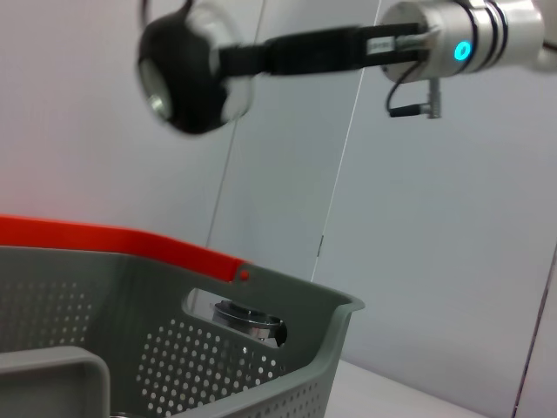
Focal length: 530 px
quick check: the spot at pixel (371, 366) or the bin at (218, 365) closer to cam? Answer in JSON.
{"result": "bin at (218, 365)"}

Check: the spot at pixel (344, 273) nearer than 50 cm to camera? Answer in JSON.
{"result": false}

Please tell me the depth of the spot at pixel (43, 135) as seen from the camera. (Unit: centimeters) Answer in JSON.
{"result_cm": 44.7}

